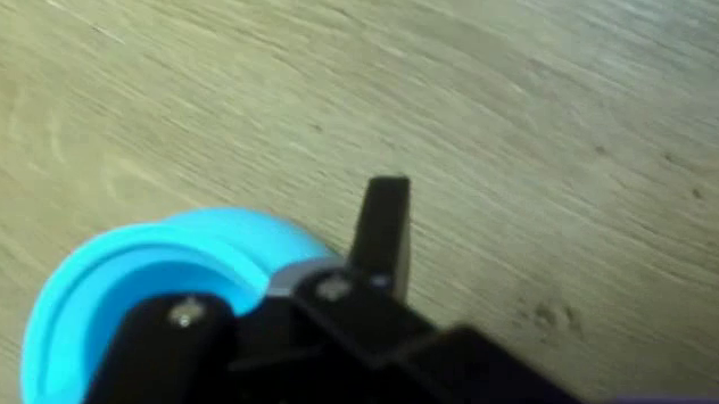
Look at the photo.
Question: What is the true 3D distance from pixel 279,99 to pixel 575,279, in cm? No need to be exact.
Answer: 13

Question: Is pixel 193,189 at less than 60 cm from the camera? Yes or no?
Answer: Yes

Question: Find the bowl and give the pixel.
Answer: 49,339

